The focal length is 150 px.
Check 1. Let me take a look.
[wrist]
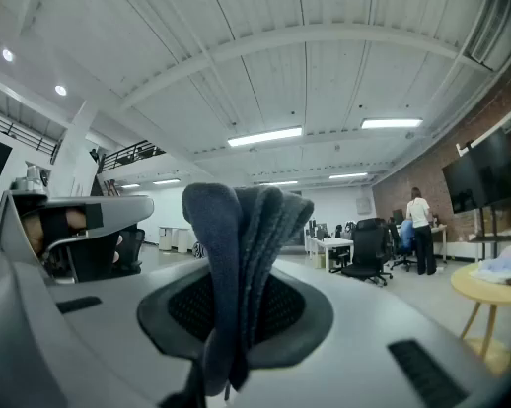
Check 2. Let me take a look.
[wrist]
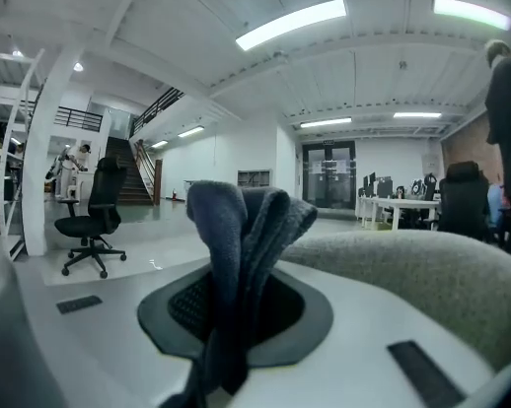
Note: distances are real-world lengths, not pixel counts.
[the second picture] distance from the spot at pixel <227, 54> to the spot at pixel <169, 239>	3.01 m.
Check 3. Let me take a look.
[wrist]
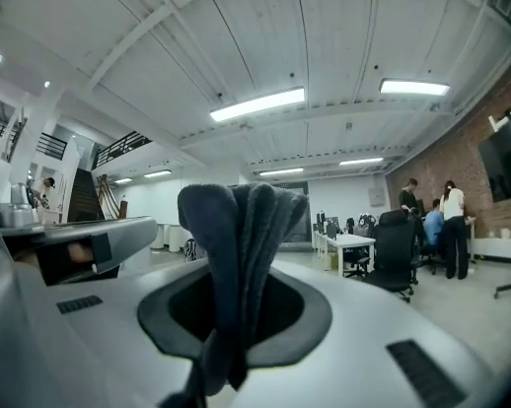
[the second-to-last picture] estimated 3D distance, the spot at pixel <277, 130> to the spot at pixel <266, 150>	0.53 m.
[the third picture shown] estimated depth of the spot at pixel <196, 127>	2.45 m.
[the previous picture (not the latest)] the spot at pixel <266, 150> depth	3.24 m.
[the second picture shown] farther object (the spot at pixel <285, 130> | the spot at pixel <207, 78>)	The spot at pixel <285, 130>.
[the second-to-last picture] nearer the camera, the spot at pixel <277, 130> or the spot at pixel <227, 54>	The spot at pixel <227, 54>.
